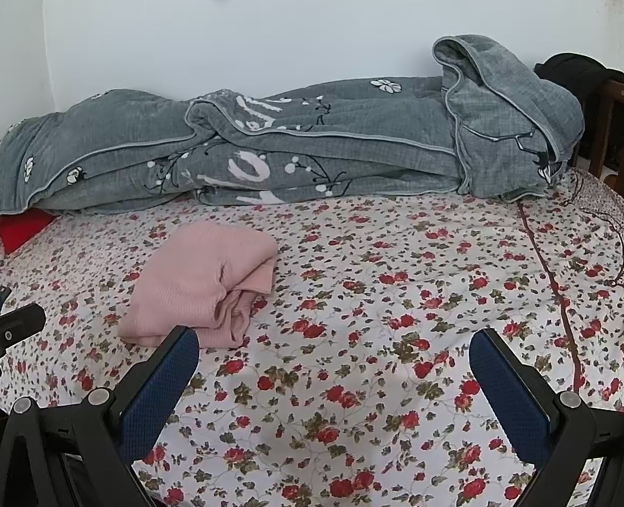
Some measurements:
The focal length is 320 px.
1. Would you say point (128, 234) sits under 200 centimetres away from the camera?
Yes
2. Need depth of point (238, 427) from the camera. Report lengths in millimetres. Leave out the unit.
286
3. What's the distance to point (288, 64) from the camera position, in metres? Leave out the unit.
0.823
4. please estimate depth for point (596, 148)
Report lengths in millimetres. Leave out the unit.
505
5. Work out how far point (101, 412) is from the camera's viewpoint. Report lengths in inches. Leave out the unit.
2.4
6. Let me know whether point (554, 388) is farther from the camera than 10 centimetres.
Yes
